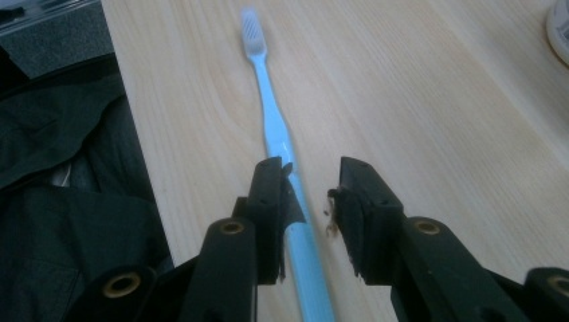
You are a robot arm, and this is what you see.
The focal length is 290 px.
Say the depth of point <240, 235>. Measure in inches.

It's 2.6 in away.

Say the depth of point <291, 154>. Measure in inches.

It's 5.9 in away.

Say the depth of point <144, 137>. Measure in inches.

It's 6.3 in away.

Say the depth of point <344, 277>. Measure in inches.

It's 5.2 in away.

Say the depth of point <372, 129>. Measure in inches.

It's 6.1 in away.

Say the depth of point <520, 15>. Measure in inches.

It's 6.8 in away.

